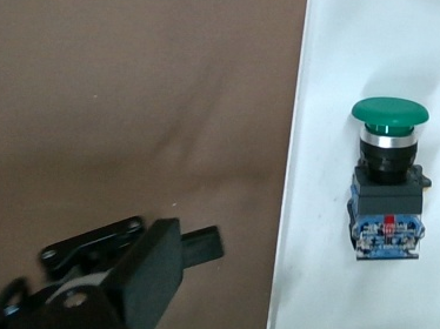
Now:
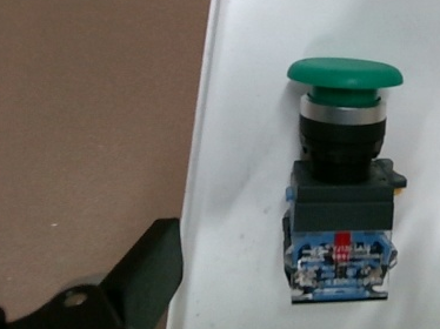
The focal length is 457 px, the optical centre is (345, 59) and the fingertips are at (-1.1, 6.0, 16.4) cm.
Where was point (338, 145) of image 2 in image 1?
[385, 160]
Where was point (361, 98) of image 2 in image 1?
[401, 130]
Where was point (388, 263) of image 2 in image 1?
[419, 235]
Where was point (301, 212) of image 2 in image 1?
[362, 202]
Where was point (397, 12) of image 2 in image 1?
[425, 63]
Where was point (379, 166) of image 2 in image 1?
[413, 170]
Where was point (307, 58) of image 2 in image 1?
[364, 98]
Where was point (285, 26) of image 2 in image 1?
[348, 75]
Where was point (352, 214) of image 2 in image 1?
[395, 204]
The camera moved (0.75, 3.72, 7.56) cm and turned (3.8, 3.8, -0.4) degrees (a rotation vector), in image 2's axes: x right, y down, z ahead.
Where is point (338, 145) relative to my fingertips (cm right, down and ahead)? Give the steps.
Match in image 1: (385, 160)
Lens distortion: small
Corrected for the turn = (385, 160) rotated by (-3.8, -3.8, 0.4) degrees = (354, 192)
Disparity in y = 192 − 145 = 47 px
Pixels from centre = 192 − 59 = 133 px
Depth = (focal length × move down − pixels from centre × move ahead) / disparity = (457 × 3.72 − 133 × 7.56) / 47 = (1700.04 − 1005.48) / 47 = 694.56 / 47 = 14.8 cm
Right of the camera = (x − centre x) × depth / focal length = (338 − 345) × 14.8 / 457 = -0.2 cm
Down from the camera = (y − centre y) × depth / focal length = (145 − 59) × 14.8 / 457 = 2.8 cm
From the fingertips = (right, down, depth) − fingertips = (-0.2, 2.8, 14.8) − (-1.1, 6.0, 16.4) = (0.9, -3.2, -1.6) cm
If I closed now, would that point be between the fingertips? no
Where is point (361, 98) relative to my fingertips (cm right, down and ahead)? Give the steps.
Match in image 1: (401, 130)
Lens distortion: small
Corrected for the turn = (401, 130) rotated by (-3.8, -3.8, 0.4) degrees = (370, 161)
Disparity in y = 161 − 98 = 63 px
Pixels from centre = 161 − 59 = 102 px
Depth = (focal length × move down − pixels from centre × move ahead) / disparity = (457 × 3.72 − 102 × 7.56) / 63 = (1700.04 − 771.12) / 63 = 928.92 / 63 = 14.7 cm
Right of the camera = (x − centre x) × depth / focal length = (361 − 345) × 14.7 / 457 = 0.5 cm
Down from the camera = (y − centre y) × depth / focal length = (98 − 59) × 14.7 / 457 = 1.3 cm
From the fingertips = (right, down, depth) − fingertips = (0.5, 1.3, 14.7) − (-1.1, 6.0, 16.4) = (1.6, -4.7, -1.7) cm
If I closed now, would that point be between the fingertips? no
